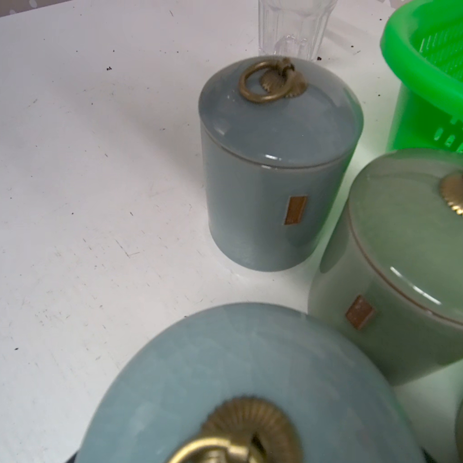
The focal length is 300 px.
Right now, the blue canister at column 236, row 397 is 3.9cm from the gripper tips.
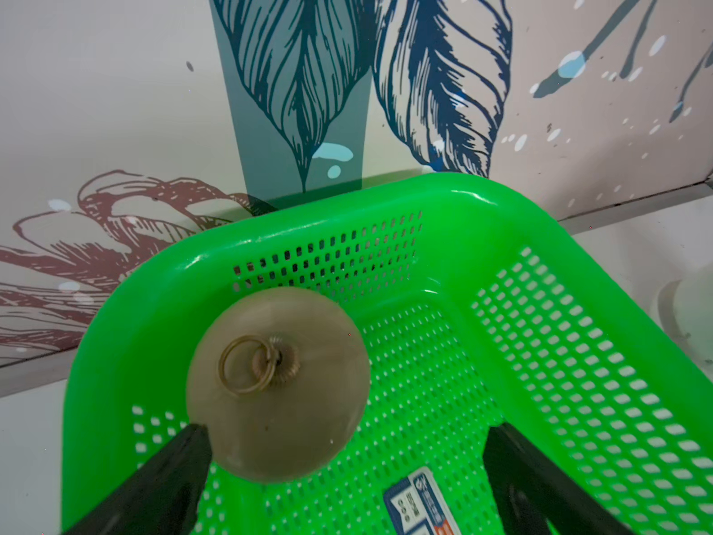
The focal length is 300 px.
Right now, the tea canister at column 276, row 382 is 4.3cm from the gripper tips.
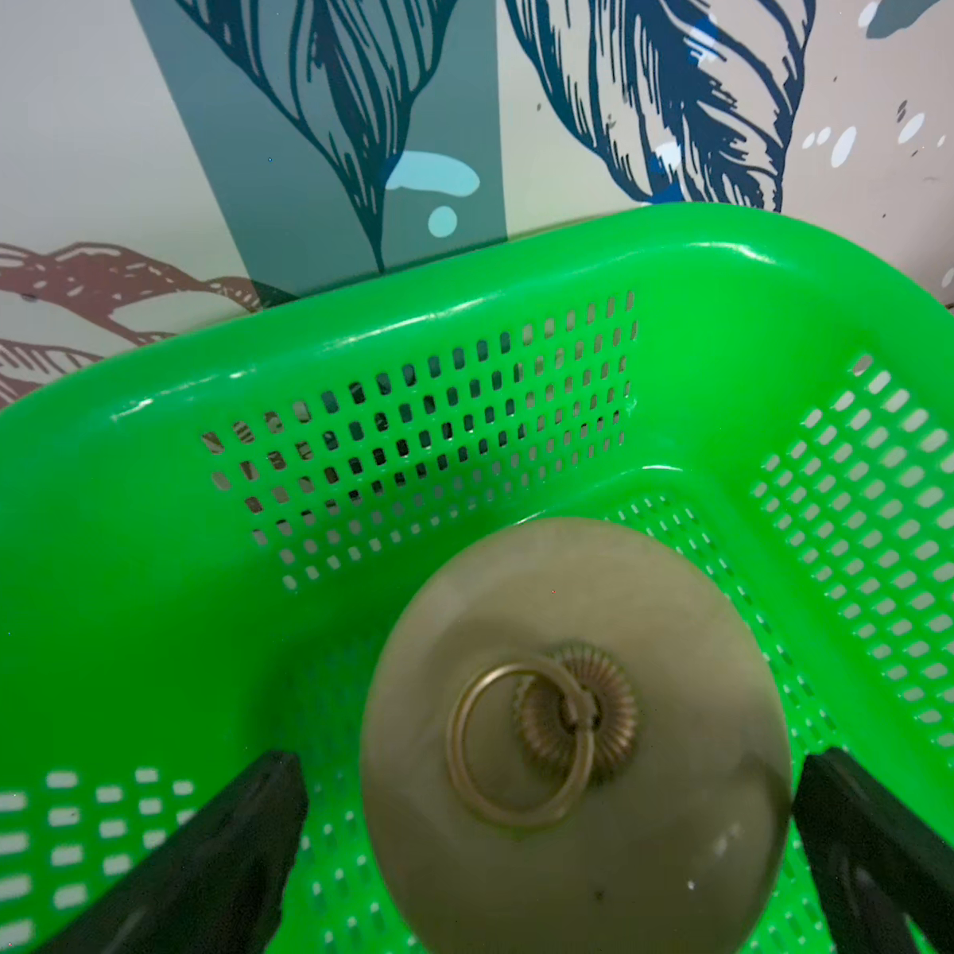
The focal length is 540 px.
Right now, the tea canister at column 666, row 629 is 3.2cm from the gripper tips.
